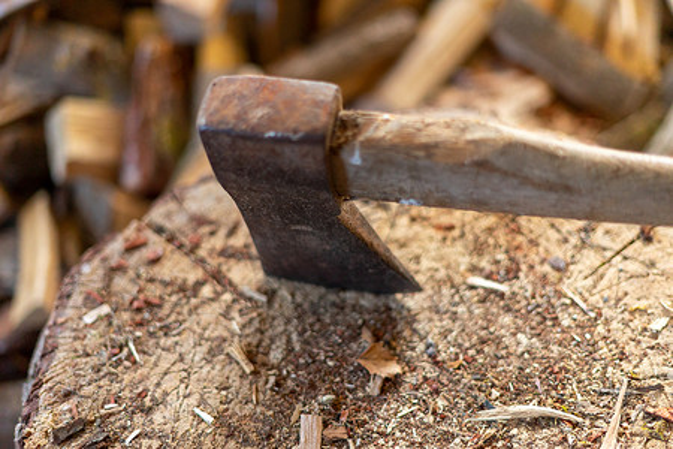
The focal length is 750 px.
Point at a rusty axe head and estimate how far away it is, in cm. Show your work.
Pixel: (293, 183)
Edge pixels: (226, 77), (359, 289)
Apparent size = sqrt((359 - 226)**2 + (289 - 77)**2) = 250 px
True size ~ 15.2 cm
Depth = focal length * true size / apparent size = 750 * 15.2 / 250 = 45.6 cm
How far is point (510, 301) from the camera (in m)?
0.51
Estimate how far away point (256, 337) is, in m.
0.52
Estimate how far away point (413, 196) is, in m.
0.46
